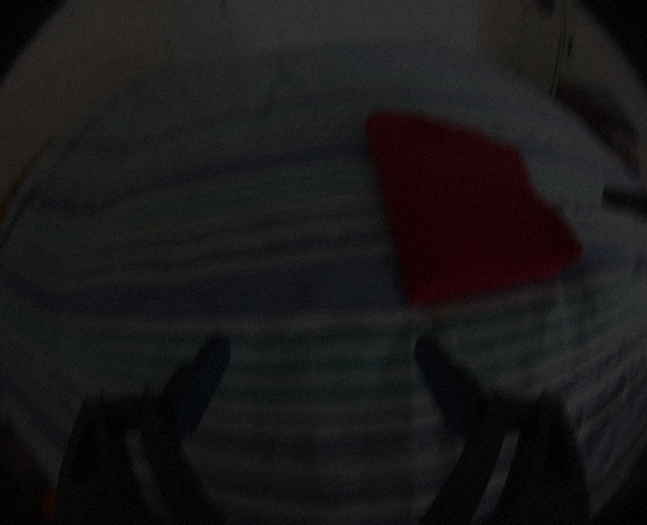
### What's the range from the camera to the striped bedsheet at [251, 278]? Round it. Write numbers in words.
Nine inches.

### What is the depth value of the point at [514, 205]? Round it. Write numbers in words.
Eight inches.

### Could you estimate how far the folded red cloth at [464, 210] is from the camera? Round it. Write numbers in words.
Eight inches.

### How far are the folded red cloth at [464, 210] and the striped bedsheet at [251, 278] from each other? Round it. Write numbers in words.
Eight inches.

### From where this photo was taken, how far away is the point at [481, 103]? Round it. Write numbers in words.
Fifteen inches.

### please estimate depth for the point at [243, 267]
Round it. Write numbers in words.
Nine inches.

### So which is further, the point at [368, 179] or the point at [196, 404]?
The point at [368, 179].

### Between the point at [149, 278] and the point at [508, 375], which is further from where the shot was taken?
The point at [149, 278].

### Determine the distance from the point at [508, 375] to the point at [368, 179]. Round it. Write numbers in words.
Ten inches.

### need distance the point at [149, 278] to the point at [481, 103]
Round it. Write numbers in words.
Twenty-seven inches.

